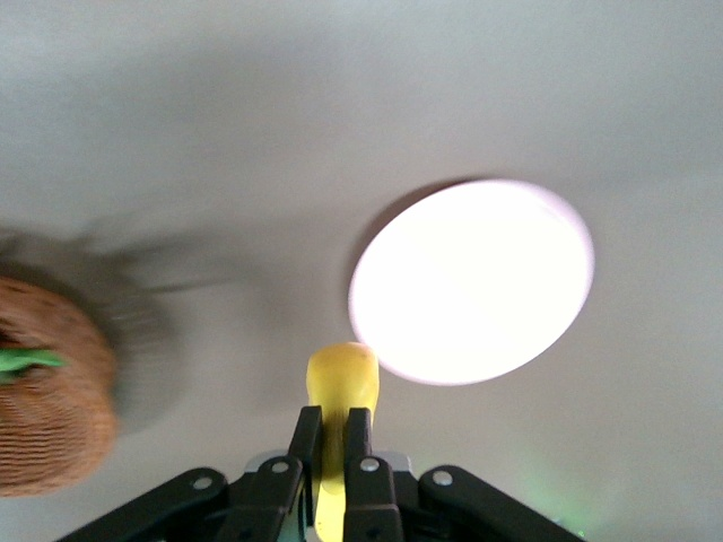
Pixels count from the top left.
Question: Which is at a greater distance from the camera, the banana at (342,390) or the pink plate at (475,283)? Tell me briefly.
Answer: Probably the pink plate.

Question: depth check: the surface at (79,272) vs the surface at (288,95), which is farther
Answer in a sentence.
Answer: It would be the surface at (79,272).

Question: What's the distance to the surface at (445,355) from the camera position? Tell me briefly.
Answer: Roughly 41.0 centimetres from the viewpoint.

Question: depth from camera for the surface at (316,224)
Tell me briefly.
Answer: 34.9 centimetres, roughly.

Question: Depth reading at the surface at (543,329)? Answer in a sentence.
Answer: It's about 39.6 centimetres away.

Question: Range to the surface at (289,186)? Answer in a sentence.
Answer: The camera is 33.2 centimetres from the surface at (289,186).

